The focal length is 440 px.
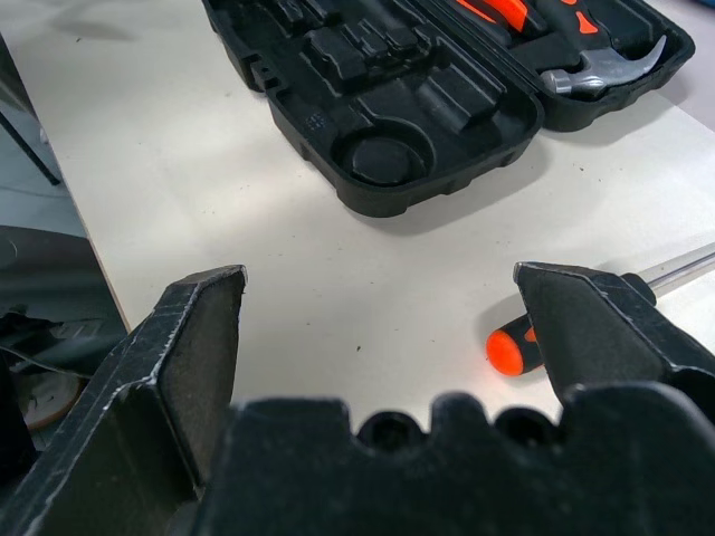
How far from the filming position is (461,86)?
0.27 m

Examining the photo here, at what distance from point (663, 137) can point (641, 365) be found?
289 millimetres

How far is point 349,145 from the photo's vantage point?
248 mm

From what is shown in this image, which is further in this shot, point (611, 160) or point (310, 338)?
point (611, 160)

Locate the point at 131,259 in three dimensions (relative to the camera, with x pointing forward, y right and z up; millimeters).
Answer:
(220, -111, 3)

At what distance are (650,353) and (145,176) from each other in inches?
9.96

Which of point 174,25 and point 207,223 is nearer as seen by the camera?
point 207,223

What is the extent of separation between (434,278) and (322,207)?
0.07m

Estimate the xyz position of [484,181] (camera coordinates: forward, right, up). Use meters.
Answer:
(0.258, 0.076, 0.049)

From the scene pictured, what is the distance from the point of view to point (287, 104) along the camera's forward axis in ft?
0.84

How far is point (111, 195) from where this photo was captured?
0.786ft

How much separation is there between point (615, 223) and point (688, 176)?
0.07 m

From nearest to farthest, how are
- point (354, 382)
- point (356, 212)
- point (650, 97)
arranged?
point (354, 382) < point (356, 212) < point (650, 97)

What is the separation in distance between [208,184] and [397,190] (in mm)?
106

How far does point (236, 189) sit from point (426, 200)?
0.348ft

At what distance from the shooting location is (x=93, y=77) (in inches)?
11.41

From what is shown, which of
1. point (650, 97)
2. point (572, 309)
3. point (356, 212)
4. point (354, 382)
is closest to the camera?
point (572, 309)

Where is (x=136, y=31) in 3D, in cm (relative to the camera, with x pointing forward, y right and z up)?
(31.8, -15.7, 16.9)

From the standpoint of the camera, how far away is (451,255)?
23.1cm

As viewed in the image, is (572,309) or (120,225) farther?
(120,225)

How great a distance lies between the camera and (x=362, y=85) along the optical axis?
0.28m

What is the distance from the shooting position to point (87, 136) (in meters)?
0.26

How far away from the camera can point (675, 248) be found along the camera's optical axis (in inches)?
9.46
